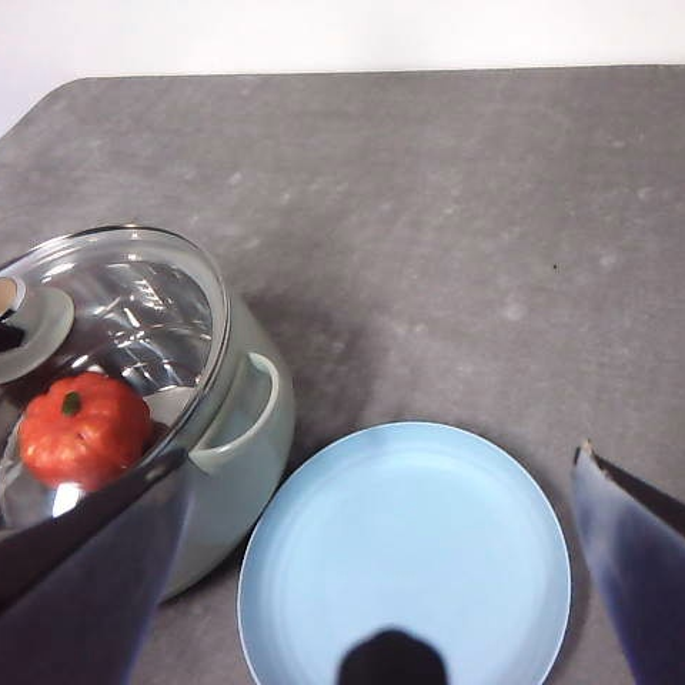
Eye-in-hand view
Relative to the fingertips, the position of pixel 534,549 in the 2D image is lower.
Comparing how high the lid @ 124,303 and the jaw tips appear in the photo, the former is higher.
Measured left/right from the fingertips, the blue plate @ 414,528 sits 2 centimetres right.
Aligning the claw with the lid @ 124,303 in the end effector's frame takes 19 centimetres left and 7 centimetres down.
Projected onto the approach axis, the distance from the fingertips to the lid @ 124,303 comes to 34 centimetres.
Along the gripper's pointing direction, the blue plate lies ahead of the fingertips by 23 centimetres.
